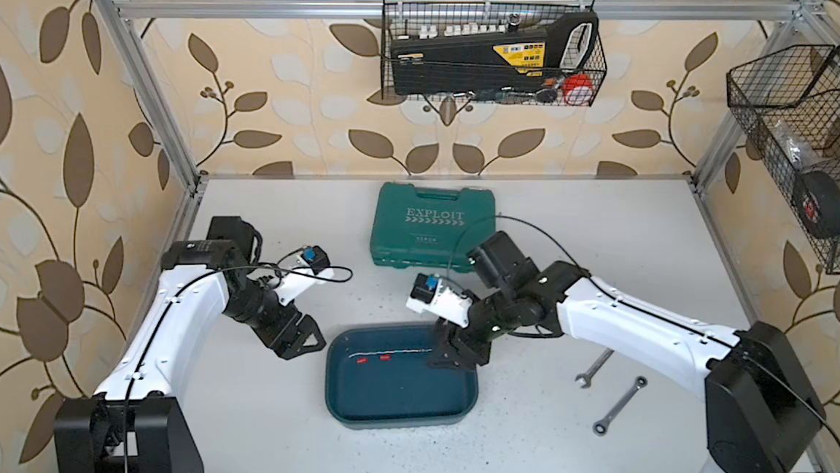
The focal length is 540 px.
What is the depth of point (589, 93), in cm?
88.9
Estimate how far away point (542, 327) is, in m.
0.653
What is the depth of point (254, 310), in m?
0.706
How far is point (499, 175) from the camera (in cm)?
125.5
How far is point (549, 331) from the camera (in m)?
0.644
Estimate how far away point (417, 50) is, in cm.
84.2
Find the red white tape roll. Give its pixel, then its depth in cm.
(578, 87), 87.5 cm
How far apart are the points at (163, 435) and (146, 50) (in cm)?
84.6
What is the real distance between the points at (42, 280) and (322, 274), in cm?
41.4
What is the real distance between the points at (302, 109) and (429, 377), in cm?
60.2
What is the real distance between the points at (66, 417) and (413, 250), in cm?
68.3
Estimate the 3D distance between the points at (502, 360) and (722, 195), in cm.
67.6
